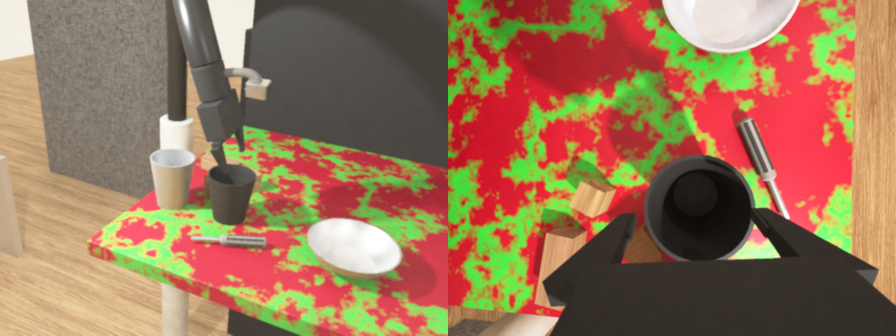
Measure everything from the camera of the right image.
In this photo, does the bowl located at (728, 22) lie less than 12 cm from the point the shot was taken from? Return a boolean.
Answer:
false
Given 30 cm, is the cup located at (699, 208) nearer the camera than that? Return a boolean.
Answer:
true
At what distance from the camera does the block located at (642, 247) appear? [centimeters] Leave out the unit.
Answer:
19
